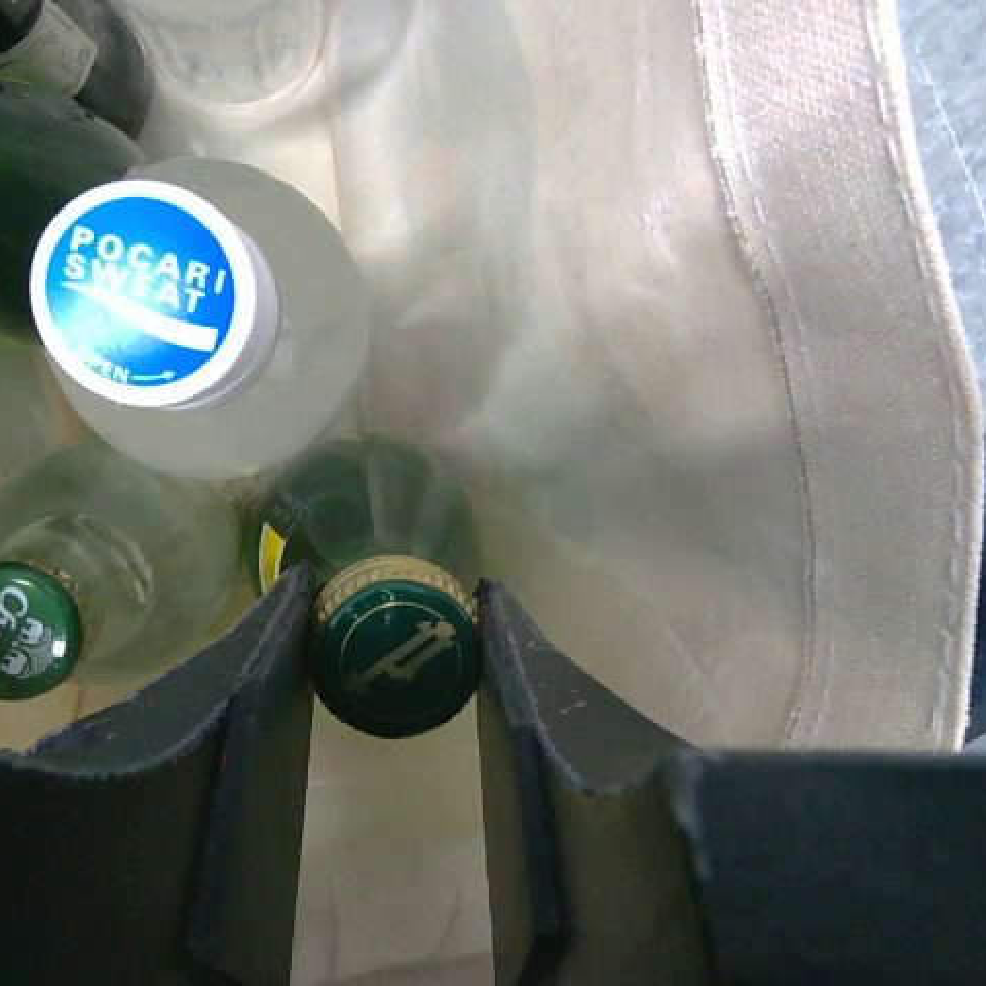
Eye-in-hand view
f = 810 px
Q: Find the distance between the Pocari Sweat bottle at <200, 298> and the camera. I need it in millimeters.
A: 105 millimeters.
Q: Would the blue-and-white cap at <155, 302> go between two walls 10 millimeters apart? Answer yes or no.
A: No.
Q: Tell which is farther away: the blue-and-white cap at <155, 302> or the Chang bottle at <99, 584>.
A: The Chang bottle.
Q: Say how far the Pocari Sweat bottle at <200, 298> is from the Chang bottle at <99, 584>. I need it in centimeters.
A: 7.9 centimeters.
